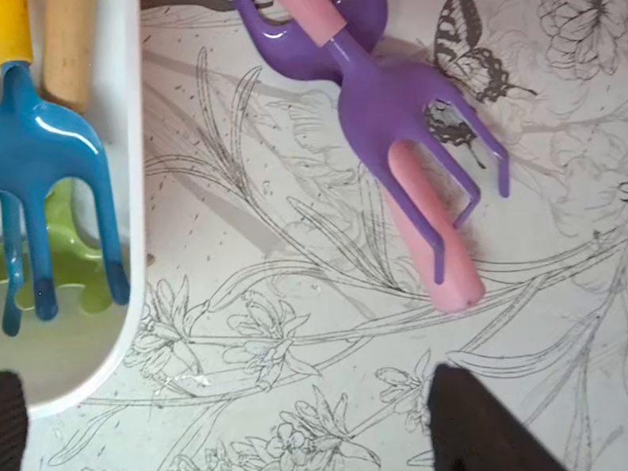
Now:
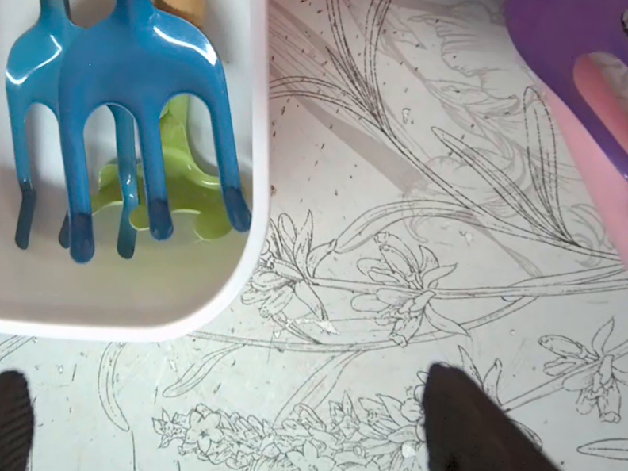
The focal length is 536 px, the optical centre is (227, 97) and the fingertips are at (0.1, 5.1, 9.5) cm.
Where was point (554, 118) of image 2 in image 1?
[381, 187]
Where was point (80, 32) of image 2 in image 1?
out of view
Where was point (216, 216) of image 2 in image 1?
[99, 289]
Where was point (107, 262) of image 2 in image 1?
out of view
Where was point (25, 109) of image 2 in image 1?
out of view
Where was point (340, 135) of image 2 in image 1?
[211, 207]
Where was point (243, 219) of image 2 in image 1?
[124, 292]
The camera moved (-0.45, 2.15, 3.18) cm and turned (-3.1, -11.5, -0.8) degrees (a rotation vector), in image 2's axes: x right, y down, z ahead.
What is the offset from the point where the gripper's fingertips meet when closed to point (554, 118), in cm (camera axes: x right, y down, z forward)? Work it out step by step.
Match in image 1: (381, 187)
Lens distortion: small
With the camera's turn undone = (381, 187) rotated by (3.1, 11.5, 0.8) degrees = (503, 167)
Parallax in x = 503 - 554 = -51 px
Pixels from centre = 503 - 227 = 276 px
Depth = (focal length * move right - pixels from centre * move ahead) / parallax = (536 * (-0.45) - 276 * 3.18) / (-51) = (-241.2 - 877.68) / (-51) = -1118.88 / (-51) = 21.9 cm
Right of the camera = (x - centre x) * depth / focal length = (554 - 227) * 21.9 / 536 = 13.4 cm
Down from the camera = (y - centre y) * depth / focal length = (118 - 97) * 21.9 / 536 = 0.9 cm
From the fingertips = (right, down, depth) - fingertips = (13.4, 0.9, 21.9) - (0.1, 5.1, 9.5) = (13.3, -4.2, 12.4) cm
Between the fingers? no
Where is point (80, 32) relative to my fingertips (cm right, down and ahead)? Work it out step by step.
Match in image 1: out of view, so can't triangulate
Depth ~ 24.2 cm
Right of the camera ~ -6.6 cm
Down from the camera ~ -2.7 cm
From the fingertips = (right, down, depth) - fingertips = (-6.6, -2.7, 24.2) - (0.1, 5.1, 9.5) = (-6.7, -7.8, 14.7) cm
Between the fingers? no
